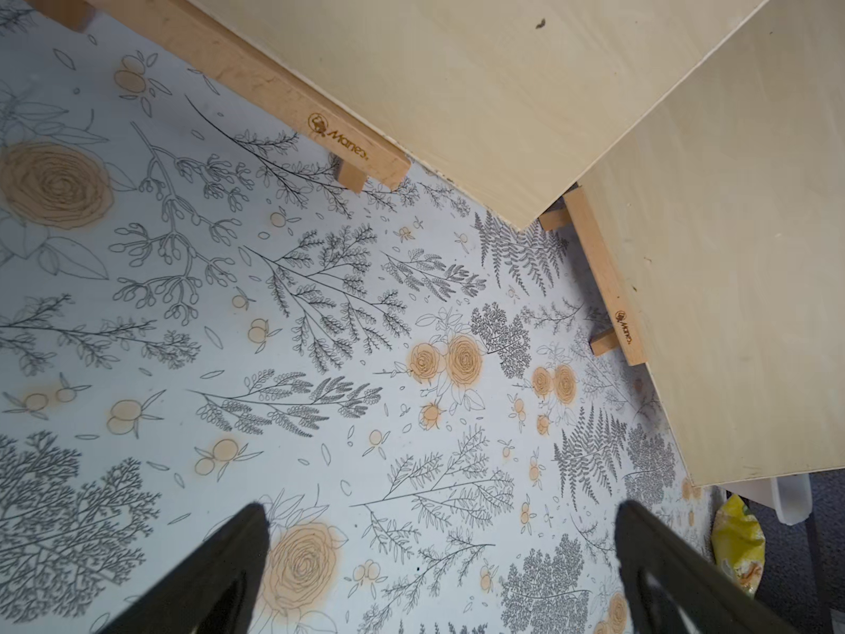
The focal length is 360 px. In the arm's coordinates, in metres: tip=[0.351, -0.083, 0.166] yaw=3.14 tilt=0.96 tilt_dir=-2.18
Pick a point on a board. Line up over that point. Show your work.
Board: at (765, 196)
Spot straight below the gripper: (277, 464)
Gap right in the picture ≈ 0.333 m
Gap up in the picture ≈ 0.199 m
Picture right, in the arm's axes = (cos(yaw), sin(yaw)) = (cos(3.14), sin(3.14)) = (-1.000, 0.002)
Picture up, in the arm's axes = (-sin(yaw), cos(yaw)) = (-0.002, -1.000)
Move = gap right × picture right + gap up × picture up = 0.333 × (-1.000, 0.002) + 0.199 × (-0.002, -1.000) = (-0.333, -0.198) m
Target = tip + move = (0.351, -0.083) + (-0.333, -0.198) = (0.018, -0.281) m
Distance to move = √((-0.333)² + (-0.198)²) = 0.387 m
Lined up before moving (within 0.02 m)? 0.387 ≥ 0.02, so no
